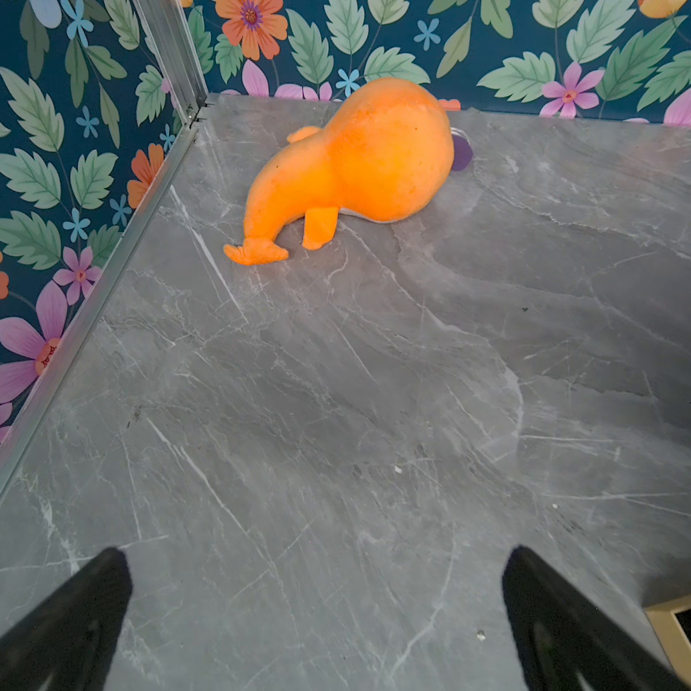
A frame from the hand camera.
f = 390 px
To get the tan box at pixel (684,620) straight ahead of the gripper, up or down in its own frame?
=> For pointing at the tan box at pixel (684,620), the required vertical shift in the gripper frame is down.
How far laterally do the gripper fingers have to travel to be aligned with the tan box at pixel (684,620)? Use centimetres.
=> For the tan box at pixel (684,620): 20.6 cm to the right.
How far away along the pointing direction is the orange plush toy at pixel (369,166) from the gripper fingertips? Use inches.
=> Still 11.5 in.
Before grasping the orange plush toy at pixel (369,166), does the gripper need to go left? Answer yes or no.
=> no
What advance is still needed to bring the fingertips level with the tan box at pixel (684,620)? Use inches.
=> The tan box at pixel (684,620) is 2.7 in ahead.
